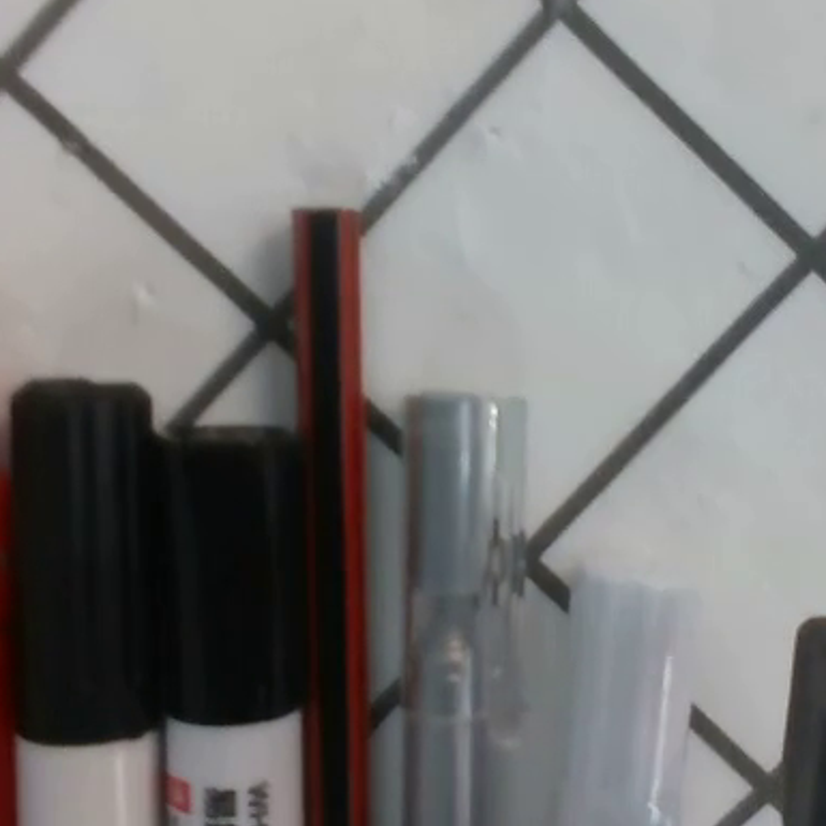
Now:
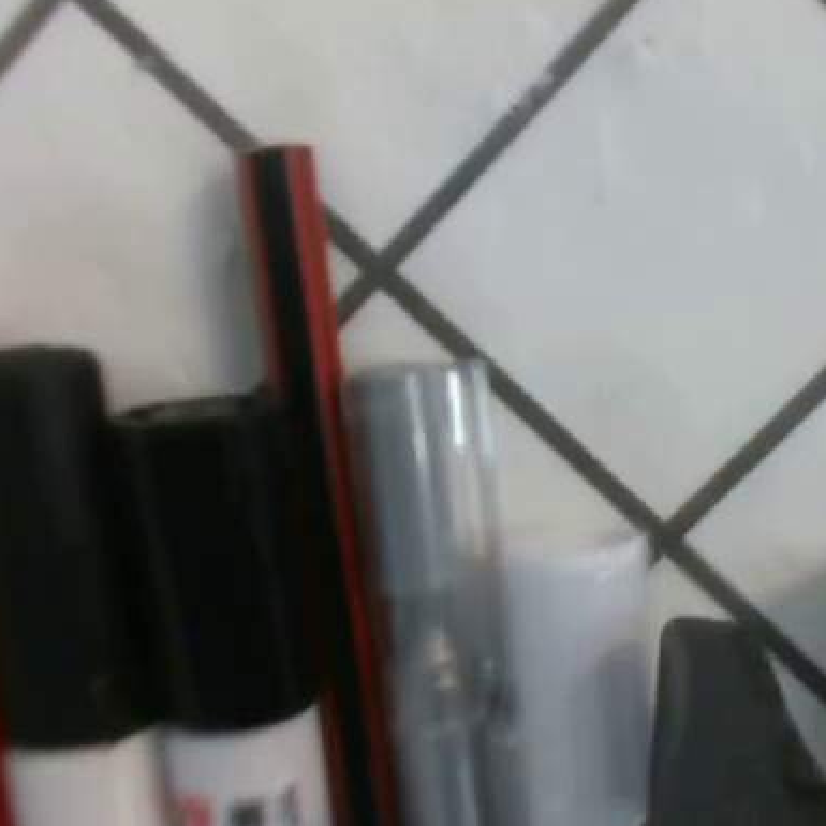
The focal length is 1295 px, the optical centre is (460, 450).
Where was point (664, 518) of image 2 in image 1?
[528, 537]
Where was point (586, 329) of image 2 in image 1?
[450, 374]
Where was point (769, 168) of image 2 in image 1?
[601, 237]
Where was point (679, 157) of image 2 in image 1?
[525, 228]
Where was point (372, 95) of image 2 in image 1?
[262, 174]
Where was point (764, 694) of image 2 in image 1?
on the gripper
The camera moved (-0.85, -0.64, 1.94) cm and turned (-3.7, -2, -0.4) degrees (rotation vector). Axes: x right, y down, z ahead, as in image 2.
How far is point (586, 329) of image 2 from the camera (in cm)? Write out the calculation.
Same point in image 1: (450, 374)
Lens distortion: small
With the camera's turn undone = (450, 374) rotated by (3.7, 2, 0.4) degrees = (496, 290)
Shift in x = 496 − 586 = -90 px
Pixels from centre = 496 − 460 = 36 px
Depth = (focal length × move right − pixels from centre × move ahead) ÷ shift = (1295 × (-0.85) − 36 × 1.94) ÷ (-90) = (-1100.75 − 69.84) ÷ (-90) = -1170.59 ÷ (-90) = 13.0 cm
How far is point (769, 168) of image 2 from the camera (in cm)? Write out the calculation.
Same point in image 1: (601, 237)
Lens distortion: small
With the camera's turn undone = (601, 237) rotated by (3.7, 2, 0.4) degrees = (651, 150)
Shift in x = 651 − 769 = -118 px
Pixels from centre = 651 − 460 = 191 px
Depth = (focal length × move right − pixels from centre × move ahead) ÷ shift = (1295 × (-0.85) − 191 × 1.94) ÷ (-118) = (-1100.75 − 370.54) ÷ (-118) = -1471.29 ÷ (-118) = 12.5 cm
